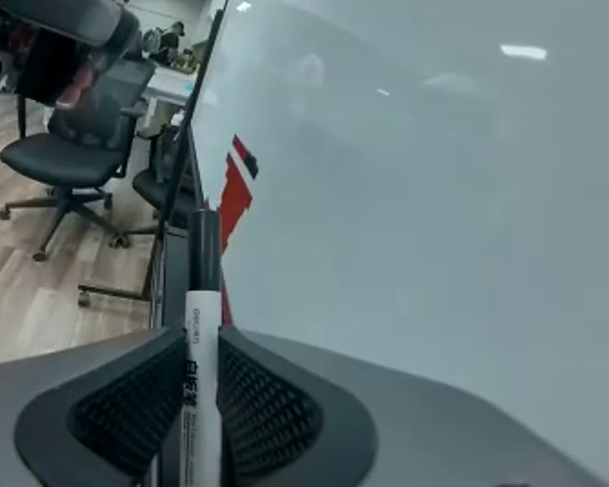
- If I'm looking through this camera, how far away is the surface at x=393, y=238?
- 11 centimetres.
- If I'm looking through this camera, how far away is the surface at x=135, y=109?
- 89 centimetres.
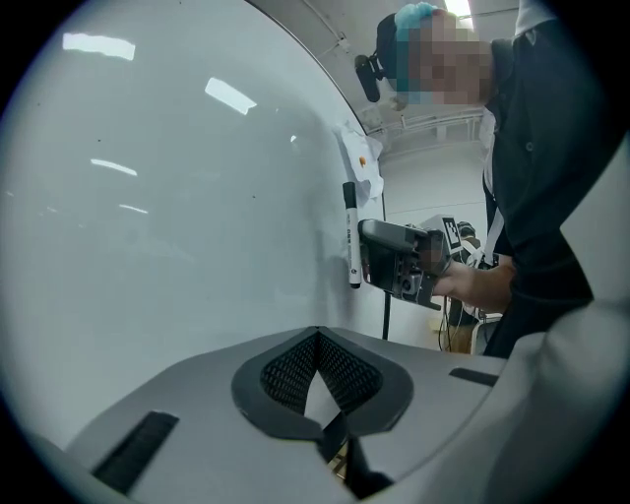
- If I'm looking through this camera, how far away is the surface at x=378, y=303?
- 43 centimetres.
- If I'm looking through this camera, how far away is the surface at x=286, y=122?
- 16 centimetres.
